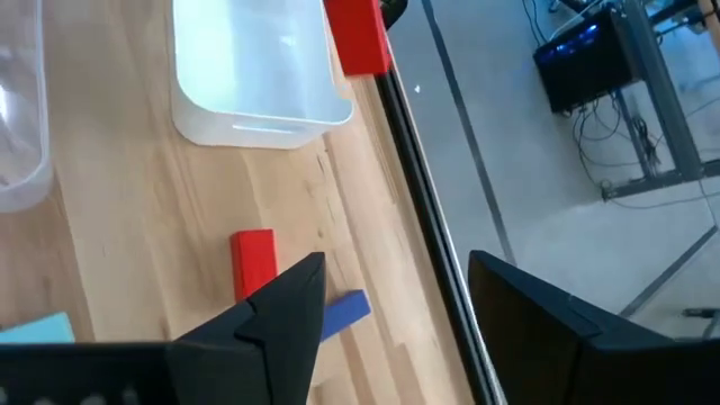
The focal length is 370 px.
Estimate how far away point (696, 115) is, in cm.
258.6
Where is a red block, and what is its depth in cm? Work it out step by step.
Position in the image: (251, 242)
Opposite edges: (233, 266), (276, 262)
Apparent size = √((276 - 233)² + (266 - 262)²) = 43 px
Actual size ≈ 3.4 cm
Distance = focal length · actual size / apparent size = 370 · 3.4 / 43 = 29.3 cm
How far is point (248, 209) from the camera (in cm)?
32.6
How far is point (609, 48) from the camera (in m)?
2.386
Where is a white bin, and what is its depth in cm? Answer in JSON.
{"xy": [255, 99], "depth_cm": 35.5}
